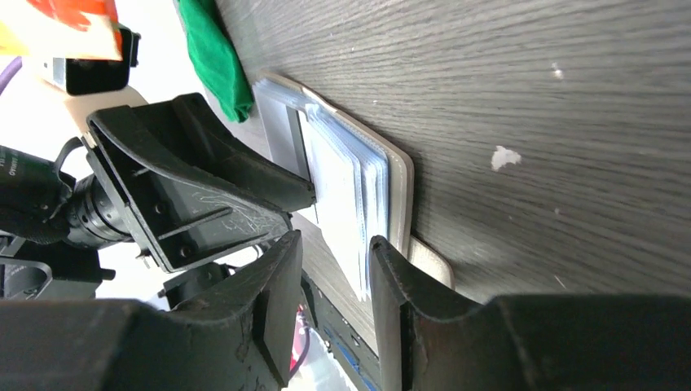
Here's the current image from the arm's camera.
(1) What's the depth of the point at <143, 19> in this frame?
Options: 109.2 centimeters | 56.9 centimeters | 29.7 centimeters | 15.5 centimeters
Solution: 56.9 centimeters
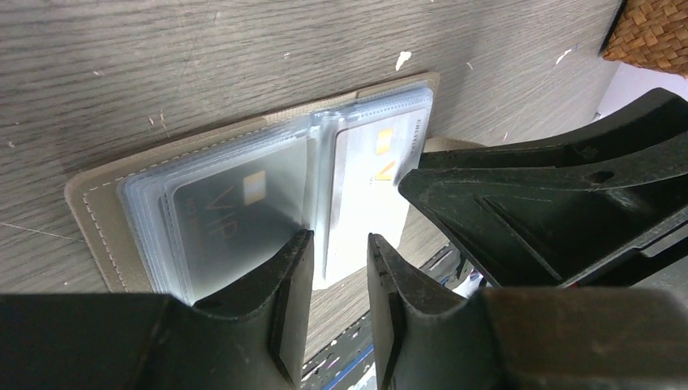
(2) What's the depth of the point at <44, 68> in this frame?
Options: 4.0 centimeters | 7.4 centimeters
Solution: 7.4 centimeters
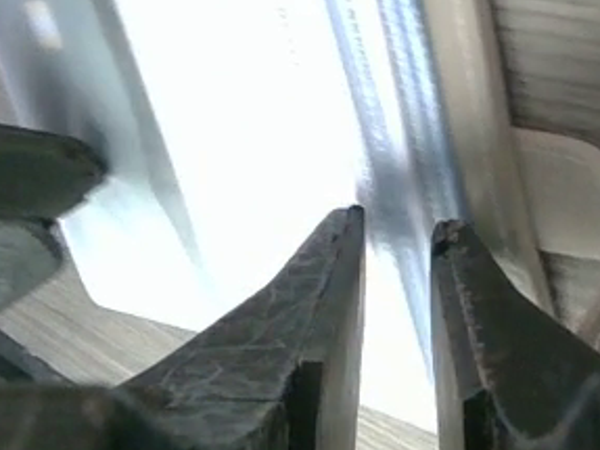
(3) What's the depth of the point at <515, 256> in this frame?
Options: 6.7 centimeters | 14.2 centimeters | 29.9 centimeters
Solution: 14.2 centimeters
